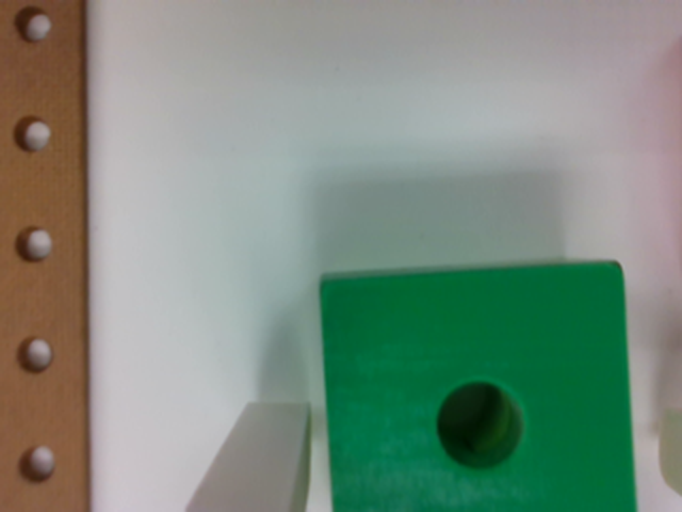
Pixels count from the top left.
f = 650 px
Work out how far the spot at (197, 48) is from the camera's viewpoint.
=> 15.6 cm.
How far does the spot at (580, 39) lie from the point of view of this shot?
=> 15.7 cm.
depth from camera for the spot at (143, 244)
=> 15.6 cm.
